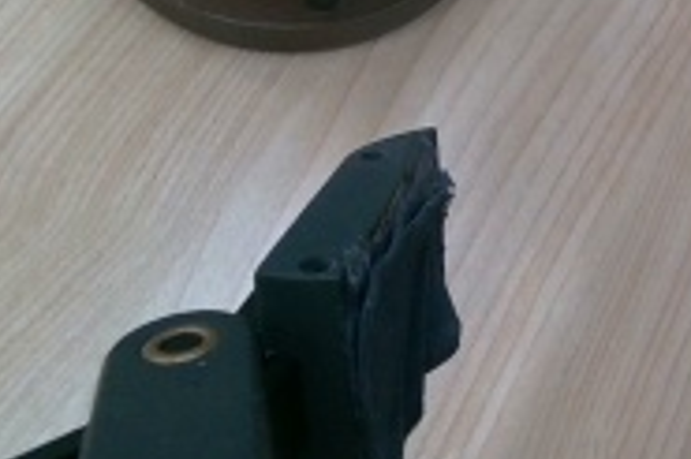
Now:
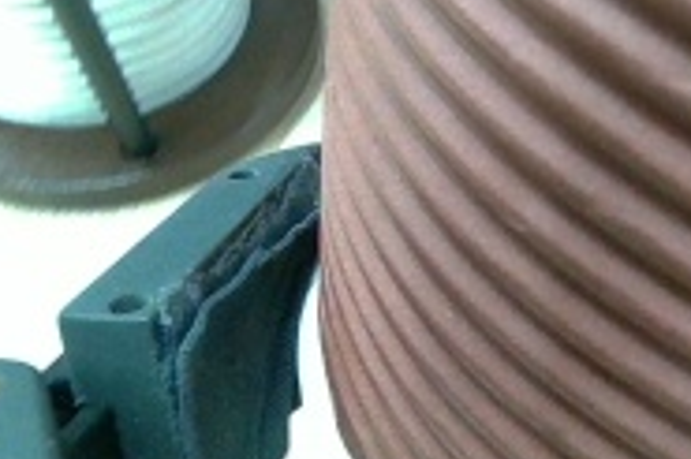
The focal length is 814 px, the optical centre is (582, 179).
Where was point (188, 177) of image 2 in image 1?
[363, 32]
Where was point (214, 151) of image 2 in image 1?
[388, 10]
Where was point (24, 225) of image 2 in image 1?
[213, 57]
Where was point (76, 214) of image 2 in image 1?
[259, 53]
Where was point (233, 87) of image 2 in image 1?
out of view
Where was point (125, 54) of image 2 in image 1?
out of view
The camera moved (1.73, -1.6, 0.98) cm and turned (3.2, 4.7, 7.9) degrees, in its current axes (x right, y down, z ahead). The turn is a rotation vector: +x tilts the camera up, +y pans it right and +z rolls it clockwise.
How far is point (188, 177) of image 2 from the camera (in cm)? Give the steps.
Match in image 1: (363, 32)
Lens distortion: small
Corrected for the turn = (363, 32) rotated by (-3.2, -4.7, -7.9) degrees = (276, 112)
Shift in x = 276 - 188 = 88 px
Pixels from centre = 276 - 582 = -306 px
Depth = (focal length · move right - pixels from centre · move ahead) / shift = (814 · 1.73 - (-306) · 0.98) / 88 = (1408.22 - (-299.88)) / 88 = 1708.1 / 88 = 19.4 cm
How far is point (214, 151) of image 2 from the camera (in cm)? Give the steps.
Match in image 1: (388, 10)
Lens distortion: small
Corrected for the turn = (388, 10) rotated by (-3.2, -4.7, -7.9) degrees = (299, 86)
Shift in x = 299 - 214 = 85 px
Pixels from centre = 299 - 582 = -283 px
Depth = (focal length · move right - pixels from centre · move ahead) / shift = (814 · 1.73 - (-283) · 0.98) / 85 = (1408.22 - (-277.34)) / 85 = 1685.56 / 85 = 19.8 cm
